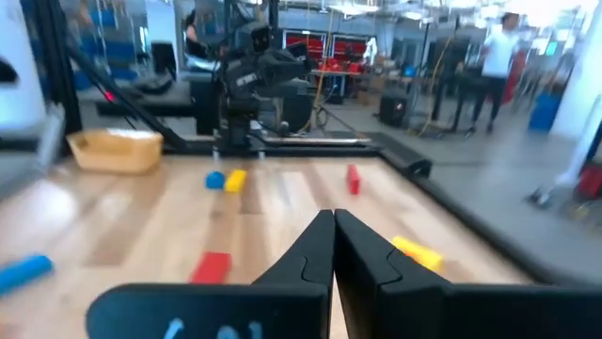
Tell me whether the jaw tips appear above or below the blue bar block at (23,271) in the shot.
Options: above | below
above
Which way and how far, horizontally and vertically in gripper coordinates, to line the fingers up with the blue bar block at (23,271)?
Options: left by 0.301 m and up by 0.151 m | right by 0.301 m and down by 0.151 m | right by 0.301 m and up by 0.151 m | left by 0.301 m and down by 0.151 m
left by 0.301 m and down by 0.151 m
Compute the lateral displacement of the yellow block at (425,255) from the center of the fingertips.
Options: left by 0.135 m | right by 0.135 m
right by 0.135 m
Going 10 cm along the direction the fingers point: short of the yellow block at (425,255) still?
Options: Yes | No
Yes
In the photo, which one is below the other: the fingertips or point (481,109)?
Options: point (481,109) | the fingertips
the fingertips
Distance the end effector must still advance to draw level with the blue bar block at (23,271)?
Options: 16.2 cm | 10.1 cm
16.2 cm
